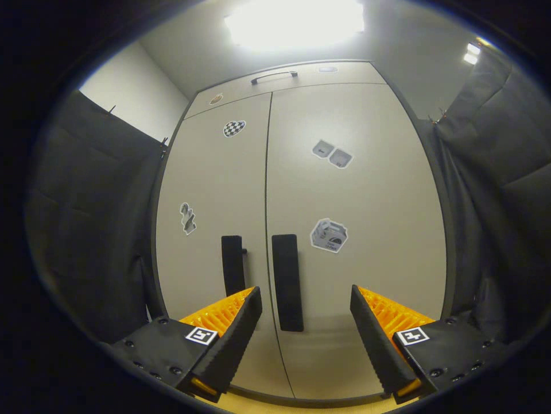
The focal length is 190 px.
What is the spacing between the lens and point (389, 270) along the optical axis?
0.586 feet

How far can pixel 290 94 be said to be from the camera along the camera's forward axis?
30.7cm

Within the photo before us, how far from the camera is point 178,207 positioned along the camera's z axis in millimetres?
315

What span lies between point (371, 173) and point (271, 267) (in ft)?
0.635

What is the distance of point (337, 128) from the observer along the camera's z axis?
251mm

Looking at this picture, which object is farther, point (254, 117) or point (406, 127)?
point (254, 117)

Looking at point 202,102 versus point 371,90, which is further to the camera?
point 202,102

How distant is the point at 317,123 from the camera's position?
26.4 centimetres

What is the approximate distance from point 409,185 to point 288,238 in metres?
0.177

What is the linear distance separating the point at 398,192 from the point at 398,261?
0.329ft

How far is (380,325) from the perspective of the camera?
70 millimetres

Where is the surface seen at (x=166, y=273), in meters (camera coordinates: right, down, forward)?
(-0.219, 0.140, 0.293)

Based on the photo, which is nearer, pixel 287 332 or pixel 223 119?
pixel 287 332

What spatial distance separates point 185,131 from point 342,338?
1.815ft

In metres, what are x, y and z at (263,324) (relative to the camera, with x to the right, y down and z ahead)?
(-0.025, 0.184, 0.210)

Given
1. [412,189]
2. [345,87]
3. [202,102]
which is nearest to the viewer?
[412,189]

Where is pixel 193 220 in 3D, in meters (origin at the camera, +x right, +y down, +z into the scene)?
(-0.141, 0.025, 0.292)

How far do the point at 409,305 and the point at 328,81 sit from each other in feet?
1.548

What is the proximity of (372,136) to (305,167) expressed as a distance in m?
0.119

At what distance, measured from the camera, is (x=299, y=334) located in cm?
19.1

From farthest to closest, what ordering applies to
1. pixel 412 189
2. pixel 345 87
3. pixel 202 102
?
pixel 202 102 → pixel 345 87 → pixel 412 189

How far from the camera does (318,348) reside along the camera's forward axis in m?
0.177

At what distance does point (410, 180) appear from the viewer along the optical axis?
196 millimetres
